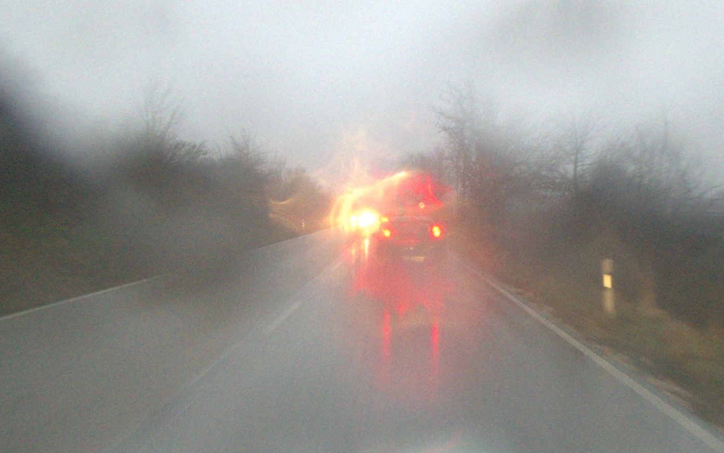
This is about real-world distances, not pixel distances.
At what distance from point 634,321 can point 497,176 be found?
1358 inches

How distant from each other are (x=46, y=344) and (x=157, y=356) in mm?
1799

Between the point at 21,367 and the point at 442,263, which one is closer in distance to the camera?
the point at 21,367

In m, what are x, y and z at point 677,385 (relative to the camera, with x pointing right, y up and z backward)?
(2.95, -1.42, -7.68)

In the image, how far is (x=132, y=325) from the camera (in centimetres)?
1189

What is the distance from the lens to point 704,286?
51.8 ft

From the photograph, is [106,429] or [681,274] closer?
[106,429]

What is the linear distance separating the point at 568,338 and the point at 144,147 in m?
28.8

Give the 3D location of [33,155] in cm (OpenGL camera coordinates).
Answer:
(-938, 194, -2458)

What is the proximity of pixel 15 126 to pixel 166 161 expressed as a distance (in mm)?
12527

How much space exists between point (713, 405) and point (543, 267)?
49.0 ft

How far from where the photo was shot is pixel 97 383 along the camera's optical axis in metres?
7.62

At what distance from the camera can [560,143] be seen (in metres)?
33.1

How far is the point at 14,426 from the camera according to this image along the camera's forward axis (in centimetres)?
613

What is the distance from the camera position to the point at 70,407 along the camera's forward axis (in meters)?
6.76

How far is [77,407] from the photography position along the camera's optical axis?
6764 mm

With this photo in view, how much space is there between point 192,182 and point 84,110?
53.1 feet

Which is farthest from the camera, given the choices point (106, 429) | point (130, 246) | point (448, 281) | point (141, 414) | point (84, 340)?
point (130, 246)

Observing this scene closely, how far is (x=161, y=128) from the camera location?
36.8 m

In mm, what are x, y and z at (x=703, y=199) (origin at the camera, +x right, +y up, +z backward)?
(7811, 588, -18704)

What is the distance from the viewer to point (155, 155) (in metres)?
36.7

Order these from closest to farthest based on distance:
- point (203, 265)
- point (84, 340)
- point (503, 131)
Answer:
point (84, 340) → point (203, 265) → point (503, 131)

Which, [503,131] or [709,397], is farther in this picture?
[503,131]
